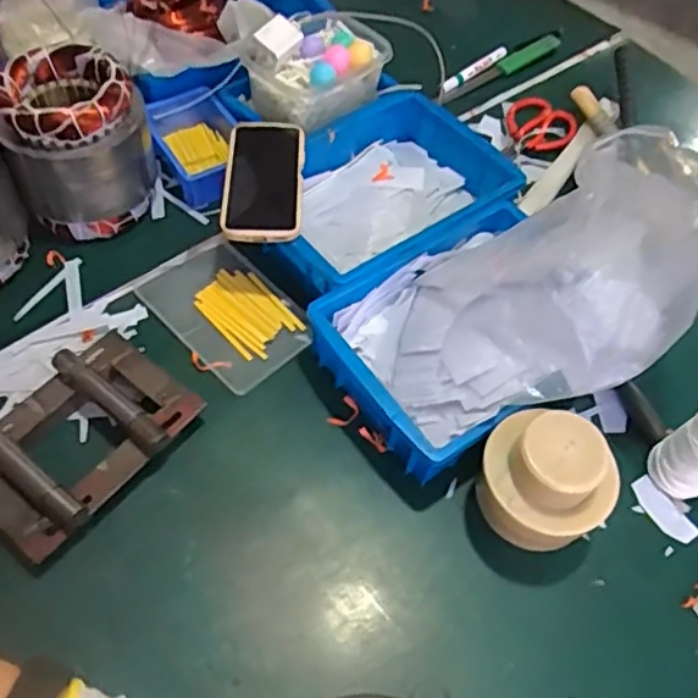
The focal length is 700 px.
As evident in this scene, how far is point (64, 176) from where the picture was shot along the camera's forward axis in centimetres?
73.6

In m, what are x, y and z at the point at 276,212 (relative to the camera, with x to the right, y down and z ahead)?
(-0.074, -0.139, 0.719)

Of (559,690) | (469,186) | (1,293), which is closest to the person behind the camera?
(559,690)

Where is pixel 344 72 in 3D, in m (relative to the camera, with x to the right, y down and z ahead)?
(-0.005, -0.325, 0.828)

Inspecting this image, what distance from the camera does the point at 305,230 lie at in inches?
30.65

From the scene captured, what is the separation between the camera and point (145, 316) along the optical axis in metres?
0.769

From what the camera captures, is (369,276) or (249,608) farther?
(369,276)

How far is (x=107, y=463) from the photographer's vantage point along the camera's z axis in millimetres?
635

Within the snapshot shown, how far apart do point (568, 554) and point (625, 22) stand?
2.436 metres

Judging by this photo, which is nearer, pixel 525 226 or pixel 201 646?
pixel 201 646

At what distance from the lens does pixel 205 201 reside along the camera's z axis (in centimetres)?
83.2

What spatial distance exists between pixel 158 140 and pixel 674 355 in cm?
66.6

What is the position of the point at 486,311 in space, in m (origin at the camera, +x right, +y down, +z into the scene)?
(0.132, -0.036, 0.677)

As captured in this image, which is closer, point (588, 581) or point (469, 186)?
point (588, 581)

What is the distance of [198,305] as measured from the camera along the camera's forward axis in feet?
2.527

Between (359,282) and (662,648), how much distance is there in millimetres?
427

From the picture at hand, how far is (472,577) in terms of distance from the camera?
0.630 meters

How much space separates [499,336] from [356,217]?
0.249 m

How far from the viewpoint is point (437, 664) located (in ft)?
1.930

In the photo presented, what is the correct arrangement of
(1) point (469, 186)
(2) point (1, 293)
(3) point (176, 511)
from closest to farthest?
(3) point (176, 511)
(2) point (1, 293)
(1) point (469, 186)

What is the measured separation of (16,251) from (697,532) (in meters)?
0.752

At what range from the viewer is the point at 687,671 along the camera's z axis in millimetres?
597

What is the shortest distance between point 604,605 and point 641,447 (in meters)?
0.167
